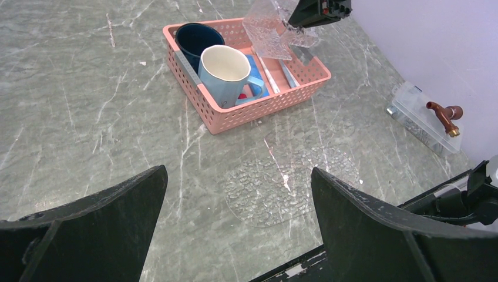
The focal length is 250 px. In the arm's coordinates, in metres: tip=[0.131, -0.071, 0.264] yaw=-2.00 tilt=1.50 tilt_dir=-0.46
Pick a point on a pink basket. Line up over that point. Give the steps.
Pink basket: at (222, 120)
Spot straight below the gripper: (181, 254)
Error right in the picture ≈ 0.030 m
Error up in the picture ≈ 0.202 m
Picture right, in the arm's axes = (cos(yaw), sin(yaw)) = (cos(-2.00), sin(-2.00)) = (-0.416, -0.909)
Picture up, in the arm's axes = (-sin(yaw), cos(yaw)) = (0.909, -0.416)
Move = error right * picture right + error up * picture up = 0.030 * (-0.416, -0.909) + 0.202 * (0.909, -0.416) = (0.171, -0.111) m
Target = tip + move = (0.131, -0.071) + (0.171, -0.111) = (0.302, -0.182) m
Length of the move = sqrt(0.171^2 + (-0.111)^2) = 0.204 m
Lined up to begin with (within 0.02 m)? 0.204 >= 0.02, so no
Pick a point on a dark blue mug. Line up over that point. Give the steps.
Dark blue mug: at (198, 36)
Spot straight below the gripper: (181, 254)
Error right in the picture ≈ -0.036 m (measured in the arm's xy plane; from this camera angle, the point appears right of the landing spot)
Error up in the picture ≈ 0.372 m
Picture right, in the arm's axes = (cos(yaw), sin(yaw)) = (cos(-2.00), sin(-2.00)) = (-0.416, -0.909)
Picture up, in the arm's axes = (-sin(yaw), cos(yaw)) = (0.909, -0.416)
Move = error right * picture right + error up * picture up = -0.036 * (-0.416, -0.909) + 0.372 * (0.909, -0.416) = (0.353, -0.122) m
Target = tip + move = (0.131, -0.071) + (0.353, -0.122) = (0.484, -0.193) m
Length of the move = sqrt(0.353^2 + (-0.122)^2) = 0.373 m
Lined up to begin with (within 0.02 m)? 0.373 >= 0.02, so no
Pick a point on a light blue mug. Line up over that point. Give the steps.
Light blue mug: at (224, 66)
Spot straight below the gripper: (181, 254)
Error right in the picture ≈ 0.015 m
Error up in the picture ≈ 0.280 m
Picture right, in the arm's axes = (cos(yaw), sin(yaw)) = (cos(-2.00), sin(-2.00)) = (-0.416, -0.909)
Picture up, in the arm's axes = (-sin(yaw), cos(yaw)) = (0.909, -0.416)
Move = error right * picture right + error up * picture up = 0.015 * (-0.416, -0.909) + 0.280 * (0.909, -0.416) = (0.248, -0.130) m
Target = tip + move = (0.131, -0.071) + (0.248, -0.130) = (0.379, -0.201) m
Length of the move = sqrt(0.248^2 + (-0.130)^2) = 0.280 m
Lined up to begin with (within 0.02 m)? 0.280 >= 0.02, so no
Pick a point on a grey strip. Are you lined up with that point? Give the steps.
Grey strip: at (187, 70)
Spot straight below the gripper: (181, 254)
Error right in the picture ≈ -0.041 m (measured in the arm's xy plane; from this camera angle, the point appears right of the landing spot)
Error up in the picture ≈ 0.264 m
Picture right, in the arm's axes = (cos(yaw), sin(yaw)) = (cos(-2.00), sin(-2.00)) = (-0.416, -0.909)
Picture up, in the arm's axes = (-sin(yaw), cos(yaw)) = (0.909, -0.416)
Move = error right * picture right + error up * picture up = -0.041 * (-0.416, -0.909) + 0.264 * (0.909, -0.416) = (0.257, -0.073) m
Target = tip + move = (0.131, -0.071) + (0.257, -0.073) = (0.388, -0.144) m
Length of the move = sqrt(0.257^2 + (-0.073)^2) = 0.267 m
Lined up (within 0.02 m)? 0.267 >= 0.02, so no
